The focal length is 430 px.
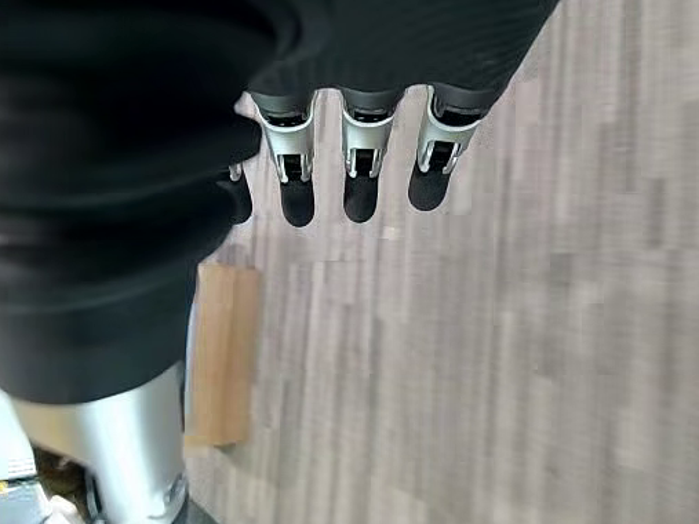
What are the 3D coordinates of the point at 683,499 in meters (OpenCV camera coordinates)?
(0.351, 0.250, 0.454)

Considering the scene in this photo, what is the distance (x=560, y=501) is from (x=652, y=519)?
0.096m

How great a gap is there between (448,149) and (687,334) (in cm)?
47.3

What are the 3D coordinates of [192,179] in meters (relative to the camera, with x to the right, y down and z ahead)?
(-0.021, -0.011, 0.059)

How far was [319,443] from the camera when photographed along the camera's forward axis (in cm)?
82.7

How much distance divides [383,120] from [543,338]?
50.8 centimetres

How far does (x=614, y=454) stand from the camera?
19.71 inches

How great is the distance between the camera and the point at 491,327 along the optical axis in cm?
61.2

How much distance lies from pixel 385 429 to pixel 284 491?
317 millimetres

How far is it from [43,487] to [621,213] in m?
0.589

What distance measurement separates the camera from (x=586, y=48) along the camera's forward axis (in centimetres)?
56.4

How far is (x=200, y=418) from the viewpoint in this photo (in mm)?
933

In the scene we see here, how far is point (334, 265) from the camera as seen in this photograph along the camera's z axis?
832mm

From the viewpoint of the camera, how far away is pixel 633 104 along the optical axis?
1.718 ft

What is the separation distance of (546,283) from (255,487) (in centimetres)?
76.4

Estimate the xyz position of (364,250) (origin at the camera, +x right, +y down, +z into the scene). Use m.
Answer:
(0.027, -0.021, 0.784)

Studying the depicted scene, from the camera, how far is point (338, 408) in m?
0.801

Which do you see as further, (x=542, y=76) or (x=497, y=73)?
(x=542, y=76)

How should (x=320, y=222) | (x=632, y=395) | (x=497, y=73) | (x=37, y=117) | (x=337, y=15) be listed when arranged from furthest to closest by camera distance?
(x=320, y=222) > (x=632, y=395) > (x=497, y=73) > (x=337, y=15) > (x=37, y=117)

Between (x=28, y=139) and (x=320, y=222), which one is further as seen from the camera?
(x=320, y=222)

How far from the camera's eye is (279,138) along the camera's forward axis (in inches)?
5.78

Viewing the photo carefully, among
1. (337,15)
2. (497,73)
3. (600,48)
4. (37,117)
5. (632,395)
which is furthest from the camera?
(600,48)

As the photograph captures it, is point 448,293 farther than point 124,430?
Yes
